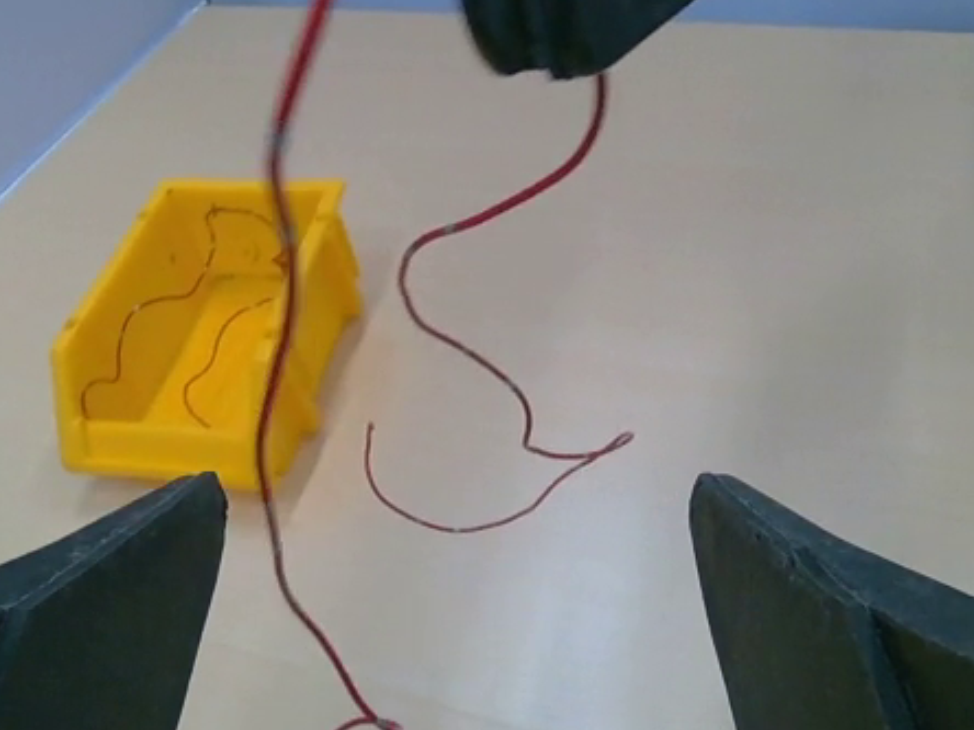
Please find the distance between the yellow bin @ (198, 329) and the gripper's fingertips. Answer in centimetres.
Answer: Approximately 42.7 centimetres.
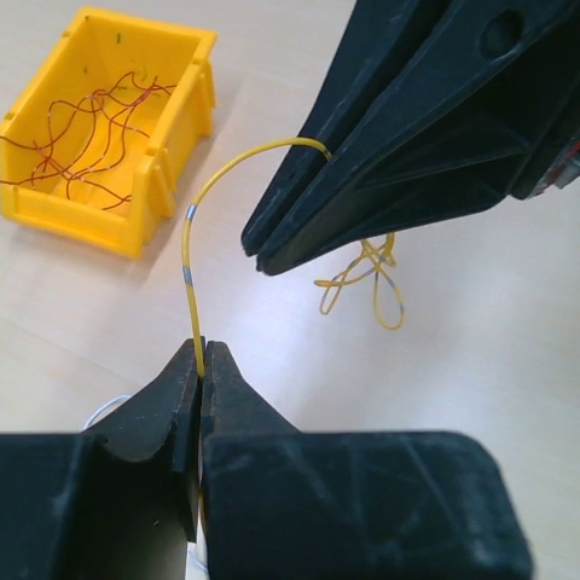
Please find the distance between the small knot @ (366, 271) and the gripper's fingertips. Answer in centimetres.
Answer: Approximately 23.8 centimetres.
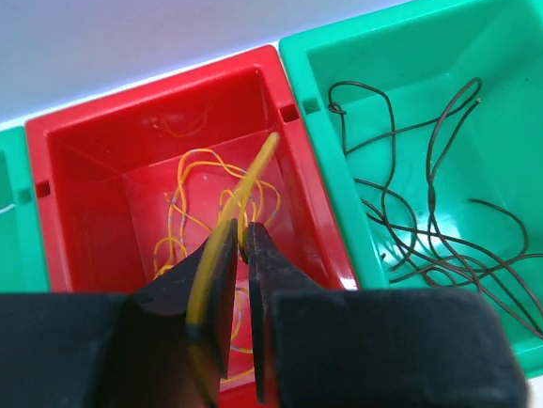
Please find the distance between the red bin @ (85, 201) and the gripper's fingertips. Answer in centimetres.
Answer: Approximately 8.2 centimetres.
